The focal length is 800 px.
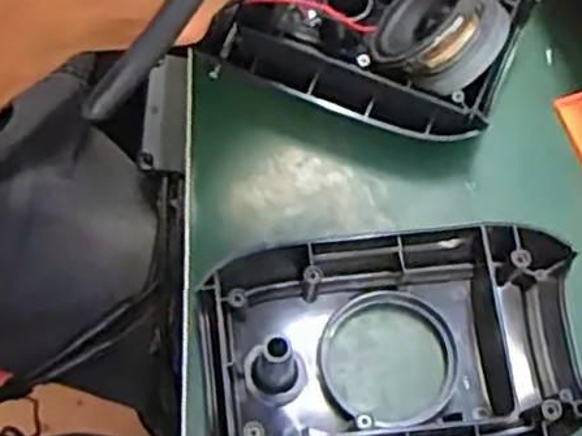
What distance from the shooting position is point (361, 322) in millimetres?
363

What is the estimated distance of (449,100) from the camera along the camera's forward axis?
14.29 inches

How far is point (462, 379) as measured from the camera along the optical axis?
35.4cm

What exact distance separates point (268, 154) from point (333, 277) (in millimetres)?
76

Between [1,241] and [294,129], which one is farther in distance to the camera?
[1,241]

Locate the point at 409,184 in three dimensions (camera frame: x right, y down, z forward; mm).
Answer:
(56, -16, 393)

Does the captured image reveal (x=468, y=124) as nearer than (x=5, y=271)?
Yes

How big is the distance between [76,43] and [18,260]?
8.79 inches

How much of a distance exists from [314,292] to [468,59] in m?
0.12

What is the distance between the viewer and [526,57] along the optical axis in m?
0.41

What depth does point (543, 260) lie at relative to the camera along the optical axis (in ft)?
1.14

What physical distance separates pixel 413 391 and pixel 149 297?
0.23m

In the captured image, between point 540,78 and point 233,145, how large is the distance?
15.2 cm

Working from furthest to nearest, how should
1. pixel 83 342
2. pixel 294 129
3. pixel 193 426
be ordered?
pixel 83 342 → pixel 294 129 → pixel 193 426

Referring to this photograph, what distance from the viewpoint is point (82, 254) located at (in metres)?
0.55

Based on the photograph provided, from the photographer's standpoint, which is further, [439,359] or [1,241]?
[1,241]

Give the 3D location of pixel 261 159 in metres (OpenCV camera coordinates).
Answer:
(-0.015, -0.028, 0.397)

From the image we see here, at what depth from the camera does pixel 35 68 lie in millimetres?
370

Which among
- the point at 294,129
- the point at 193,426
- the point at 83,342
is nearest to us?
the point at 193,426

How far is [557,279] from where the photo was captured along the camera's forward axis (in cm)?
35.0

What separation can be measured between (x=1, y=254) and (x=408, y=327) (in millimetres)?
298

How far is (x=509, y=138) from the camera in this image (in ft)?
1.30

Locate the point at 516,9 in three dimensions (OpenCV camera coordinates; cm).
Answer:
(10.1, -9.3, 38.2)
